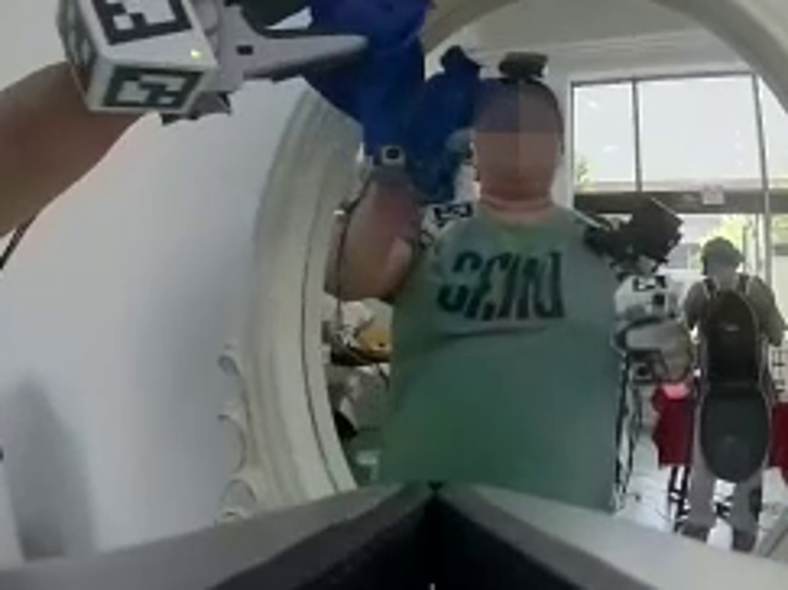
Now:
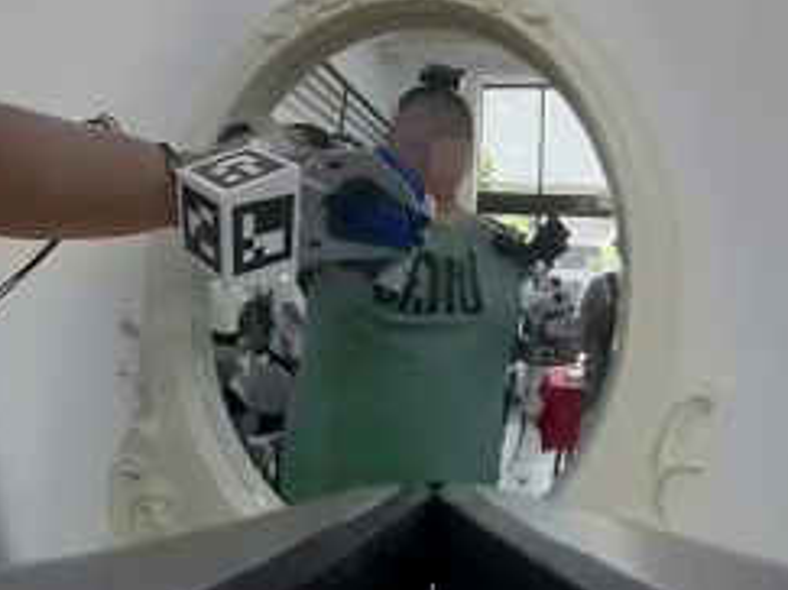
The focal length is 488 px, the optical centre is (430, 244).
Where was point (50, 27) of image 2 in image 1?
hidden
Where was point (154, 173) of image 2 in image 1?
moved
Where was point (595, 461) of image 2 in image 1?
out of view
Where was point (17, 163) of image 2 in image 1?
moved
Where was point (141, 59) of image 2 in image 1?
hidden
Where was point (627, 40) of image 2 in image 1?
out of view
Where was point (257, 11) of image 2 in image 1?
out of view
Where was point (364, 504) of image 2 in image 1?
on the gripper
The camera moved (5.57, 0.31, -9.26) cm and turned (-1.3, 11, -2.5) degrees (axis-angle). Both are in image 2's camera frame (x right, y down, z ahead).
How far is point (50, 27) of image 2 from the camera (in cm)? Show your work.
In image 1: hidden, so can't triangulate
Estimated depth ~ 63.3 cm
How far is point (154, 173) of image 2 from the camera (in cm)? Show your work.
In image 1: it moved, so can't triangulate
Estimated depth ~ 34.1 cm
